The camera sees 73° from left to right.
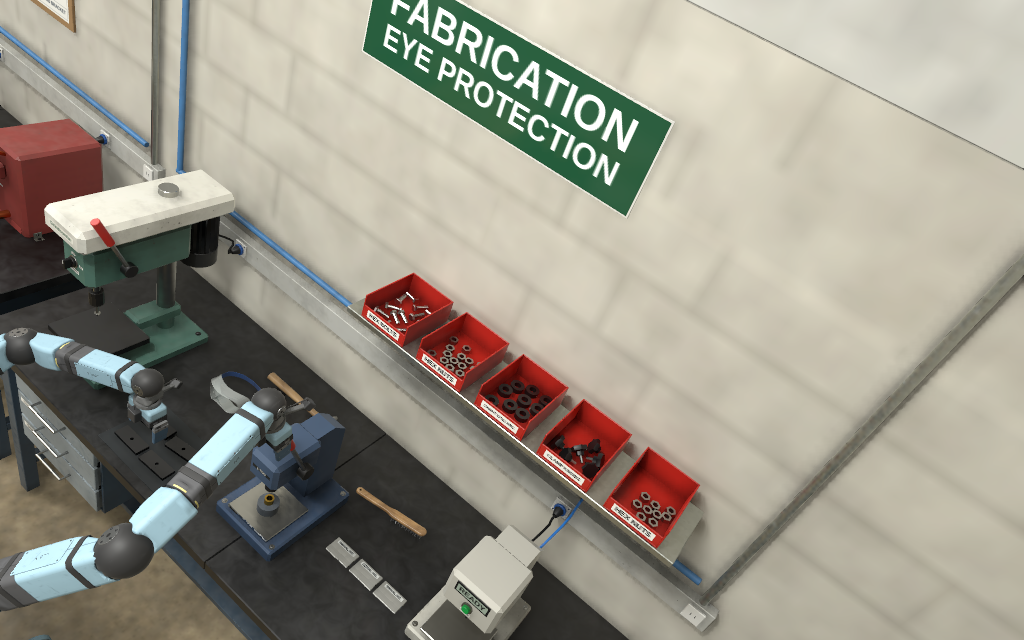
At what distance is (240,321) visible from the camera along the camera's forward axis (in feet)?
8.888

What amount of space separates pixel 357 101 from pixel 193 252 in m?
0.843

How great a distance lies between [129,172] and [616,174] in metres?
2.206

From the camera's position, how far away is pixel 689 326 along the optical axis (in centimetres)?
167.9

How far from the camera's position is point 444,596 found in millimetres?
2059

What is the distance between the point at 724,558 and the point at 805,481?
0.362 m

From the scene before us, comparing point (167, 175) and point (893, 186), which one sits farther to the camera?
point (167, 175)

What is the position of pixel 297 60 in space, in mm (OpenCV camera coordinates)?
(-645, -781, 2085)

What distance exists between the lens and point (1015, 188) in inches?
48.13

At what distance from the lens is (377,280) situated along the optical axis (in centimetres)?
224.7

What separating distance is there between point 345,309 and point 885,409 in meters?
1.666

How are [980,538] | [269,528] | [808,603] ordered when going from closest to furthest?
[980,538], [808,603], [269,528]

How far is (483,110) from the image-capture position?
5.827 ft

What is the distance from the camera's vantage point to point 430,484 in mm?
2411

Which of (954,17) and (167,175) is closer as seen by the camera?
(954,17)

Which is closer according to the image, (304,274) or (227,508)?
(227,508)

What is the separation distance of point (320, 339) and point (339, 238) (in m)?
0.450

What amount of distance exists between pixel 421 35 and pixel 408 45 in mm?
53

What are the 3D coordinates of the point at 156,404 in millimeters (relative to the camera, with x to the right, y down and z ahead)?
(-954, 227, 1859)

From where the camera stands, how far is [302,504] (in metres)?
2.126

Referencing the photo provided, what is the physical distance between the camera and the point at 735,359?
164.3 cm

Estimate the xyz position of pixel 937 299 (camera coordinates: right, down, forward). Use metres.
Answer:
(0.833, -0.040, 1.356)

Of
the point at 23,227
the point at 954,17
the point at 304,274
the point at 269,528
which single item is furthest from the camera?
the point at 23,227
